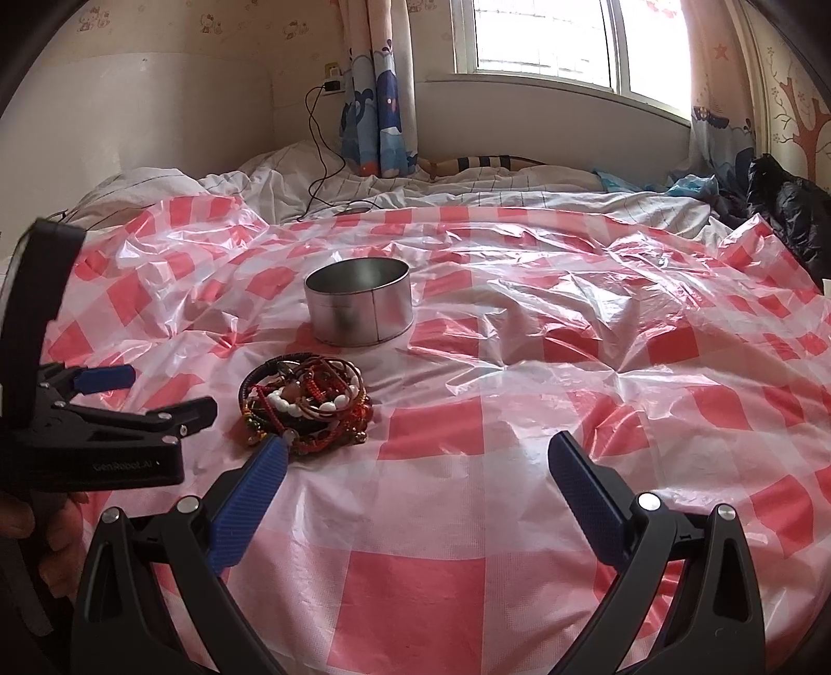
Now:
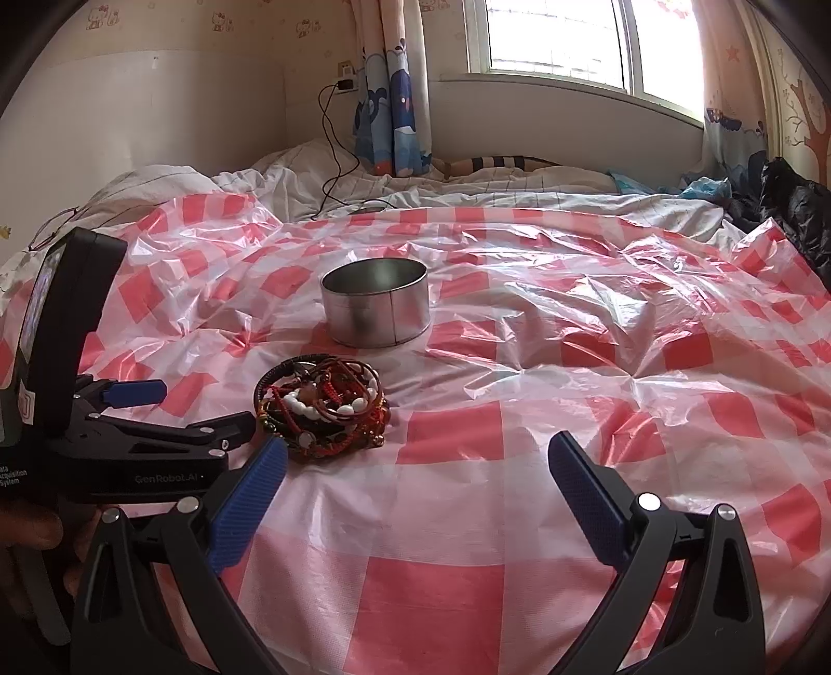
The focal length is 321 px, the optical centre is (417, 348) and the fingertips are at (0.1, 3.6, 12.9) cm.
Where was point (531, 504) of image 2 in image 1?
[511, 498]
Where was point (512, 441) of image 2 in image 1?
[493, 436]
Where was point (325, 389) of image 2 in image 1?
[308, 387]
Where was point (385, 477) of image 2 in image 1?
[367, 473]
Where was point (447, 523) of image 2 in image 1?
[428, 517]
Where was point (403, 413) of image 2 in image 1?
[386, 410]
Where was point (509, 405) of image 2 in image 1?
[490, 401]
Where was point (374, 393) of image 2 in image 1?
[356, 390]
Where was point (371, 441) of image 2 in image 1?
[354, 437]
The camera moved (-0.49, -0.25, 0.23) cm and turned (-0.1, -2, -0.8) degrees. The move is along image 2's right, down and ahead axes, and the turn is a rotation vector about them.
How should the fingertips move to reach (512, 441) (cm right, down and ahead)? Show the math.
Match in image 1: (493, 436)
Lens distortion: small
Without the rotation = (493, 436) rotated by (0.1, 2, 0.8) degrees = (504, 437)
Disparity in x = 504 − 512 = -8 px, too small to triangulate
Estimated depth ≈ 15.6 cm
Right of the camera ≈ 5.0 cm
Down from the camera ≈ 4.8 cm
From the fingertips = (right, down, depth) − fingertips = (5.0, 4.8, 15.6) − (0.1, 3.6, 12.9) = (4.9, 1.2, 2.7) cm
Is that point where the fingertips would close? no
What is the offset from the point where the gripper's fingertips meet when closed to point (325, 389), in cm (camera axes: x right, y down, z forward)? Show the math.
Match in image 1: (308, 387)
Lens distortion: small
Without the rotation = (308, 387) rotated by (0.1, 2, 0.8) degrees = (320, 385)
Disparity in x = 320 − 325 = -5 px, too small to triangulate
Estimated depth ≈ 20.1 cm
Right of the camera ≈ -6.0 cm
Down from the camera ≈ 2.7 cm
From the fingertips = (right, down, depth) − fingertips = (-6.0, 2.7, 20.1) − (0.1, 3.6, 12.9) = (-6.1, -0.9, 7.2) cm
Is that point where the fingertips would close? no
